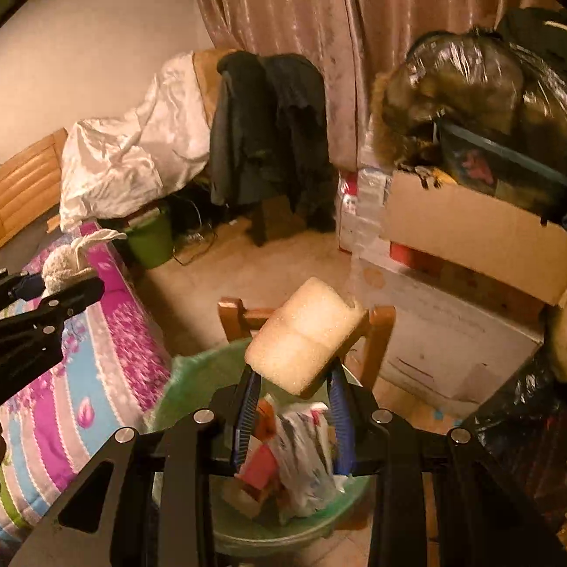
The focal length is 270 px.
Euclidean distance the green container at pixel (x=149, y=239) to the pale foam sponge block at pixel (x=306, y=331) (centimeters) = 144.3
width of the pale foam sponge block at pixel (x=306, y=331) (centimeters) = 3.0
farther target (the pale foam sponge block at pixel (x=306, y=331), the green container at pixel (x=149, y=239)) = green container
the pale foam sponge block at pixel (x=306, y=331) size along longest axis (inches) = 1.7
